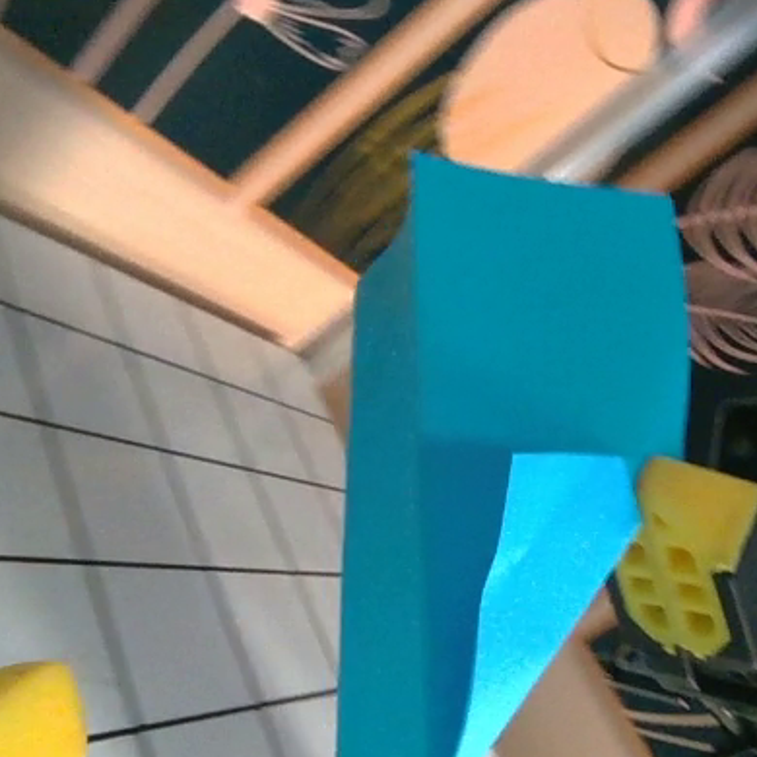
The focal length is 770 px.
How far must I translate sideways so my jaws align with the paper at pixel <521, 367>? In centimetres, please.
The left-right offset of the paper at pixel <521, 367> with respect to the end effector is 2.0 centimetres right.

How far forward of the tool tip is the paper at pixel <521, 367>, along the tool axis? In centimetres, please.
Measured along the approach axis, the fingertips are short of the paper at pixel <521, 367> by 14.5 centimetres.

